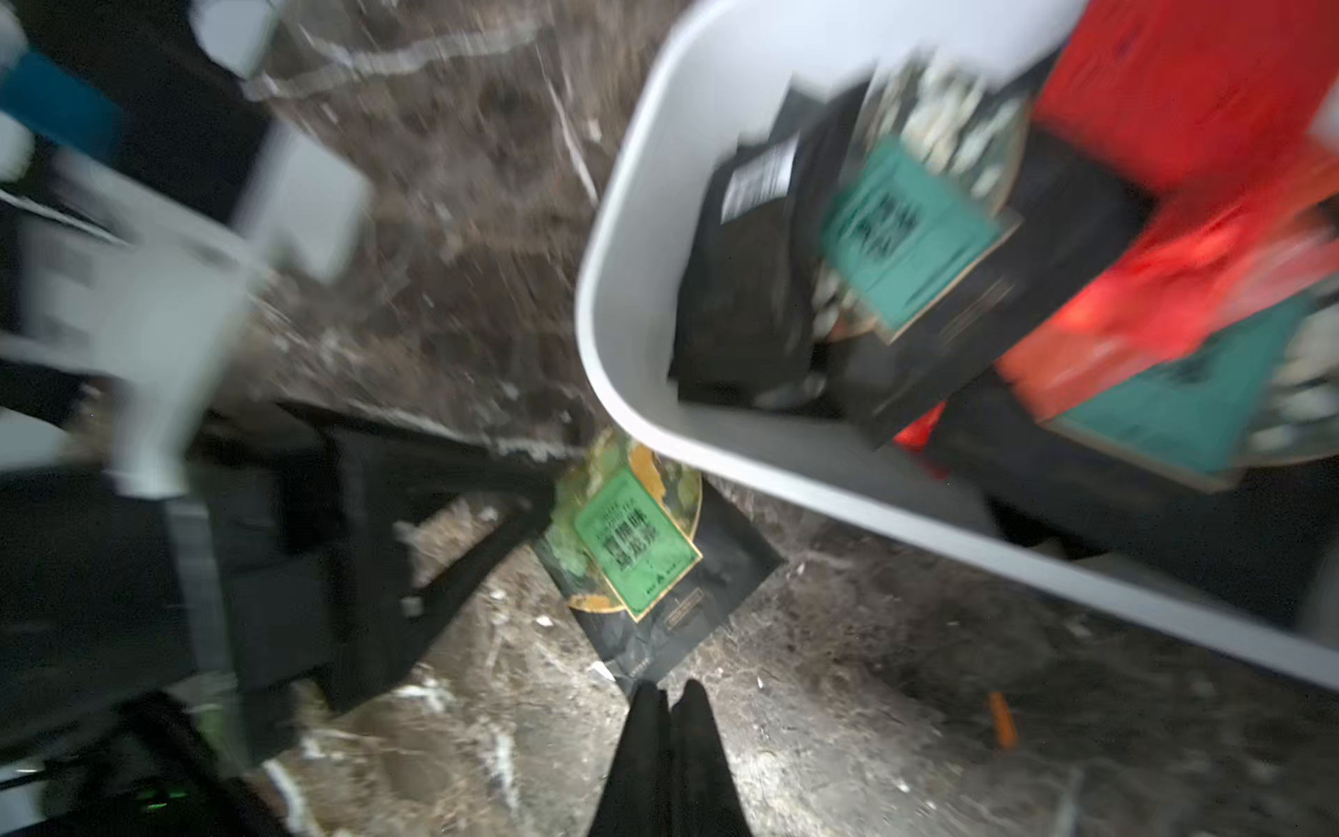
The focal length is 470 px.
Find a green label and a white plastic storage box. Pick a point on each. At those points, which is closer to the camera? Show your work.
Green label: at (644, 553), depth ≈ 19.3 cm
White plastic storage box: at (736, 50), depth ≈ 16.9 cm
Compare the depths: 16.9 < 19.3
Closer to the camera: white plastic storage box
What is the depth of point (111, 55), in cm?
9.3
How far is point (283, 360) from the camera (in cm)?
29.2
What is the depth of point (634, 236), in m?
0.166
